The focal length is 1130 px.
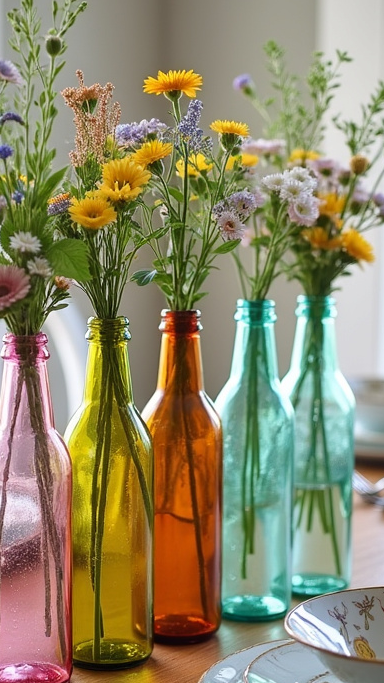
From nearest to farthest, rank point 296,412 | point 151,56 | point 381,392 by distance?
point 296,412
point 381,392
point 151,56

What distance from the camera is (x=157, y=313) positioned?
11.1ft

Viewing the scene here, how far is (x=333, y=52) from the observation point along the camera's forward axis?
287 cm

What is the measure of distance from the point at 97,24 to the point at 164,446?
93.8 inches

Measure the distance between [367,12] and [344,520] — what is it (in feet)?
6.72

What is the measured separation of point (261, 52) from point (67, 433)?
2504 mm

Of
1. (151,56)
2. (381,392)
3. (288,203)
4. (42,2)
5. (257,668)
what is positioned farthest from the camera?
(151,56)

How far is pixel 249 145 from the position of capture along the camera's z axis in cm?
112

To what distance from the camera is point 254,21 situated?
10.4 ft

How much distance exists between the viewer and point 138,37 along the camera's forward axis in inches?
127

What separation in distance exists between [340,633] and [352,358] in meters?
2.18

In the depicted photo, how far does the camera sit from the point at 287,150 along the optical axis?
122 centimetres

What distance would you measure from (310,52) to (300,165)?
2.04m

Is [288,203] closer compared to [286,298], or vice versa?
[288,203]

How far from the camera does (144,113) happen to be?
10.6 feet

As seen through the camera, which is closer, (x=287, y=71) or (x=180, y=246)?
(x=180, y=246)

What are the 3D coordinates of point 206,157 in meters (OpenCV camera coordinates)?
(0.01, -0.15, 0.91)

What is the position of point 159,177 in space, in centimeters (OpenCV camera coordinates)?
(-2, -12, 83)

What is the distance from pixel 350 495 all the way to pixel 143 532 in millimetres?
324

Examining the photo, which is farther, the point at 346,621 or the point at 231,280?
the point at 231,280

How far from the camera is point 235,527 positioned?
970 mm

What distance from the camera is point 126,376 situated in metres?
0.83

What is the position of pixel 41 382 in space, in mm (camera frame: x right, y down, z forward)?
(-104, 28, 780)
